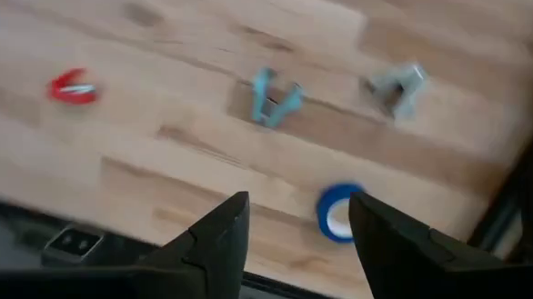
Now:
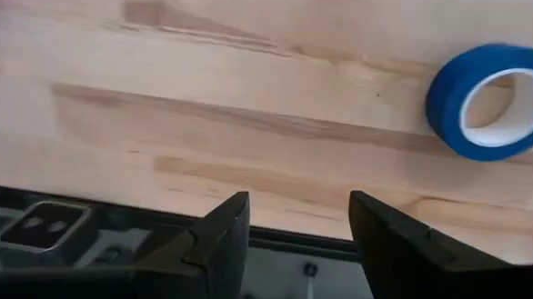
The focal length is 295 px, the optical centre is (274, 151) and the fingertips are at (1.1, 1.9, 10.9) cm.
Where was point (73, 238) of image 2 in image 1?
[93, 254]
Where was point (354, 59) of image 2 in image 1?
[280, 177]
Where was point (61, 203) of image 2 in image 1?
[85, 228]
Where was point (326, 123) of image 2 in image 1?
[262, 207]
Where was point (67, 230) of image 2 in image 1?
[91, 248]
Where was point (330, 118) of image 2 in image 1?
[265, 205]
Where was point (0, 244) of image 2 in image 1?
[46, 253]
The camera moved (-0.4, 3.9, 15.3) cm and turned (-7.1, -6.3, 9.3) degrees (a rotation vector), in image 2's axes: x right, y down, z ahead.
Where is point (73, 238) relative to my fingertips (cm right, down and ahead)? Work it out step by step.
In image 1: (93, 254)
Lens distortion: small
Without the rotation = (93, 254) rotated by (7.1, 6.3, -9.3) degrees = (155, 233)
Parallax in x = 155 - 73 = 82 px
Pixels from centre = 155 - 274 = -119 px
Depth = (focal length · move right - pixels from centre · move ahead) / parallax = (295 · (-0.4) - (-119) · 15.3) / 82 = (-118 - (-1820.7)) / 82 = 1702.7 / 82 = 20.8 cm
Right of the camera ≈ -14.4 cm
Down from the camera ≈ 6.2 cm
From the fingertips = (right, down, depth) - fingertips = (-14.4, 6.2, 20.8) - (1.1, 1.9, 10.9) = (-15.5, 4.3, 9.9) cm
If I closed now, would that point be between the fingertips? no
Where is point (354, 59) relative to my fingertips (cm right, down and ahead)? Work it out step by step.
In image 1: (280, 177)
Lens distortion: small
Without the rotation = (280, 177) rotated by (7.1, 6.3, -9.3) degrees = (314, 137)
Parallax in y = 137 - 59 = 78 px
Pixels from centre = 137 - 151 = -14 px
Depth = (focal length · move down - pixels from centre · move ahead) / parallax = (295 · 3.9 - (-14) · 15.3) / 78 = (1150.5 - (-214.2)) / 78 = 1364.7 / 78 = 17.5 cm
Right of the camera = (x - centre x) · depth / focal length = (354 - 274) · 17.5 / 295 = 4.7 cm
Down from the camera = (y - centre y) · depth / focal length = (59 - 151) · 17.5 / 295 = -5.5 cm
From the fingertips = (right, down, depth) - fingertips = (4.7, -5.5, 17.5) - (1.1, 1.9, 10.9) = (3.6, -7.4, 6.6) cm
If I closed now, would that point be between the fingertips? no
